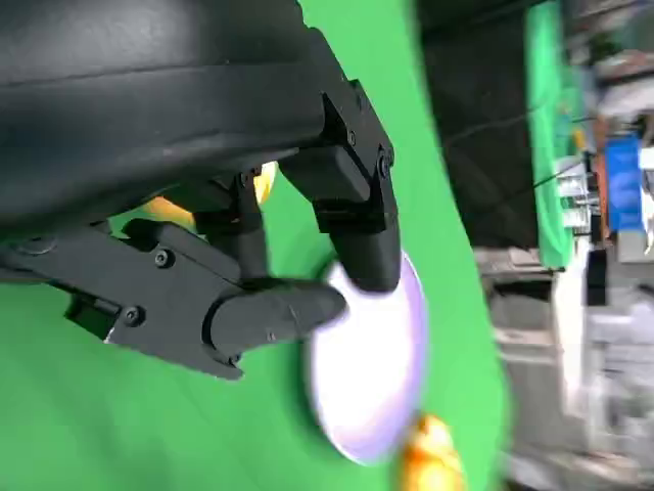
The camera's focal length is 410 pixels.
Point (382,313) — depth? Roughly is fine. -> Around 16 in
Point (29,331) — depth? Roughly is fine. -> Around 7 in
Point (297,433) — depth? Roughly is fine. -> Around 12 in
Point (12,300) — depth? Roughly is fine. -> Around 7 in
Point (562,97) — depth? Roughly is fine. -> Around 42 in
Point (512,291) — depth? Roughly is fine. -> Around 120 in
